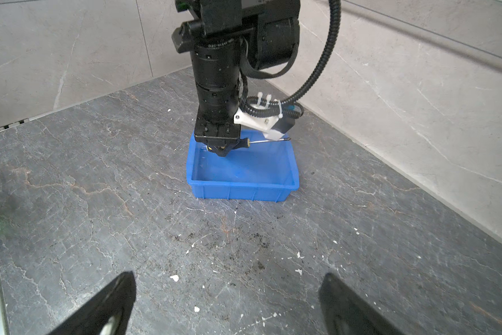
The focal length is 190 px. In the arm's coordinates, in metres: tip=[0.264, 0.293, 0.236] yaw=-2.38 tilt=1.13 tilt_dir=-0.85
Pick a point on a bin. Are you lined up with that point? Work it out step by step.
Bin: pixel (241, 190)
Spot straight below the gripper: (214, 310)
Gap right in the picture ~ 0.039 m
Gap up in the picture ~ 0.161 m
Picture right, in the arm's axes = (cos(yaw), sin(yaw)) = (cos(-2.38), sin(-2.38)) = (-0.724, -0.690)
Picture up, in the arm's axes = (-sin(yaw), cos(yaw)) = (0.690, -0.724)
Move = gap right * picture right + gap up * picture up = 0.039 * (-0.724, -0.690) + 0.161 * (0.690, -0.724) = (0.083, -0.143) m
Goal = tip + move = (0.264, 0.293) + (0.083, -0.143) = (0.347, 0.150) m
Distance to move = sqrt(0.083**2 + (-0.143)**2) = 0.165 m
Lined up (within 0.02 m)? 0.165 >= 0.02, so no
